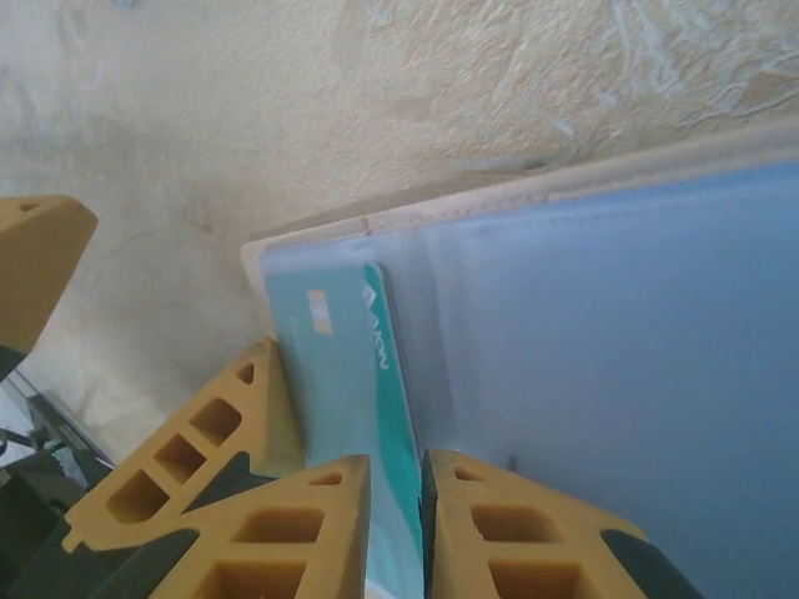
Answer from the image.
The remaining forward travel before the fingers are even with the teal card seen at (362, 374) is 1.0 inches.
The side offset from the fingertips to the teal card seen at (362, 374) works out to 0.4 inches to the left.
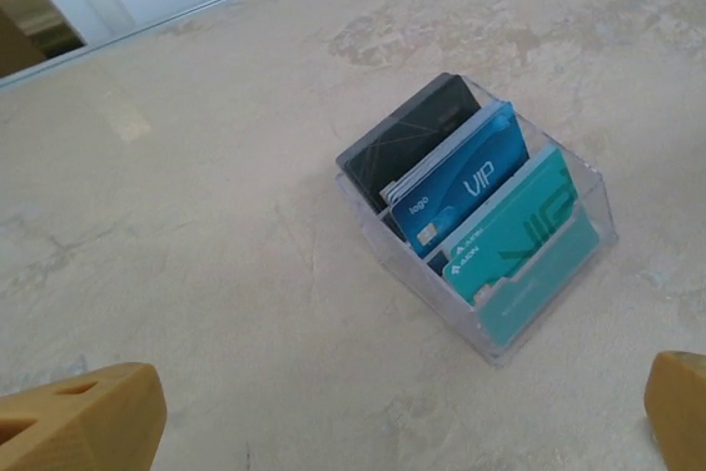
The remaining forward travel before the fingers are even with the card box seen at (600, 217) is 6.5 inches.
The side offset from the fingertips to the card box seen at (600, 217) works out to 4.3 inches to the right.
